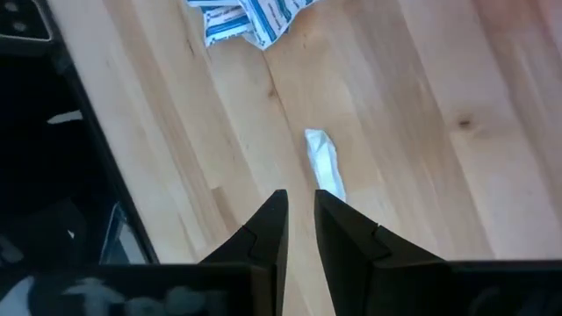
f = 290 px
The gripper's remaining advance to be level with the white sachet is 82 mm.
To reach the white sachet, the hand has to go right.
